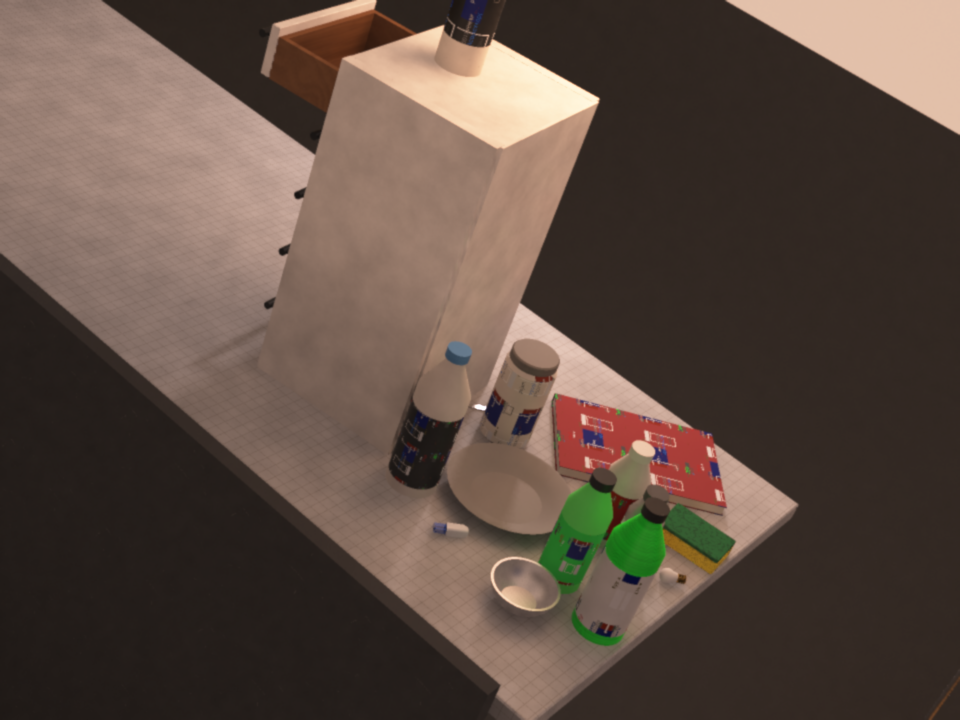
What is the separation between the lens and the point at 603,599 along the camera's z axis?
5.506 feet

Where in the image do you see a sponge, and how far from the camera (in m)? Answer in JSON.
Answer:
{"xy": [696, 539], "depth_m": 1.887}

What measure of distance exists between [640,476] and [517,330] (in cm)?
47.2

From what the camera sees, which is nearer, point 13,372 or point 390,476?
point 13,372

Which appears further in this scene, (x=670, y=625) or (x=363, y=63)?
(x=670, y=625)

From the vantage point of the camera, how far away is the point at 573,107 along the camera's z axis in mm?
1779

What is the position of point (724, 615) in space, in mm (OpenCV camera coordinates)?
(524, 548, 3119)

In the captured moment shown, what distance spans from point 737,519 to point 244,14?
10.898ft

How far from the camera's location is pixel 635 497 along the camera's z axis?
1808mm

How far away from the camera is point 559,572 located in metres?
1.746

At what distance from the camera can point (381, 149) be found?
170.4 cm

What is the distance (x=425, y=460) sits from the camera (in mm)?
1787

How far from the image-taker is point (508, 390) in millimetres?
1909

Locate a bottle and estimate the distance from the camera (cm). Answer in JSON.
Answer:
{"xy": [579, 531], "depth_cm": 170.8}

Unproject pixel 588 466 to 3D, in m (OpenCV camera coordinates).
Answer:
(0.146, 0.143, 1.961)

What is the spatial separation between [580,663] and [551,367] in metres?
0.402

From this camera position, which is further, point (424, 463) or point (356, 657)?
point (424, 463)

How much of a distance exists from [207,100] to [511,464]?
959 mm

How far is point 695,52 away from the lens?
583.7 centimetres
